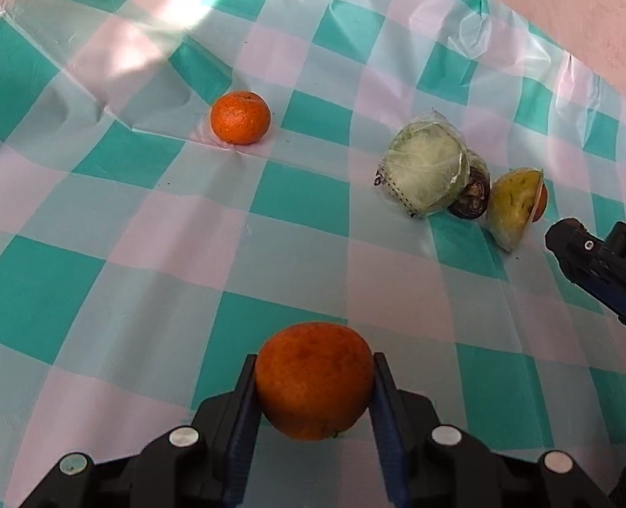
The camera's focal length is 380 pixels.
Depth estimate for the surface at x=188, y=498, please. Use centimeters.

Looks like 6.1 cm.

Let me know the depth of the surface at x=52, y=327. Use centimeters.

12.2 cm.

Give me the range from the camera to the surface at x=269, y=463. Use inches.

Depth: 4.5 in.

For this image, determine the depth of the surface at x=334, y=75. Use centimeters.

The camera is 32.3 cm from the surface at x=334, y=75.

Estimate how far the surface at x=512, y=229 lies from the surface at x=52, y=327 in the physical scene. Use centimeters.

They're about 25.5 cm apart.

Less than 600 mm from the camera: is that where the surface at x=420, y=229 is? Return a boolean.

true

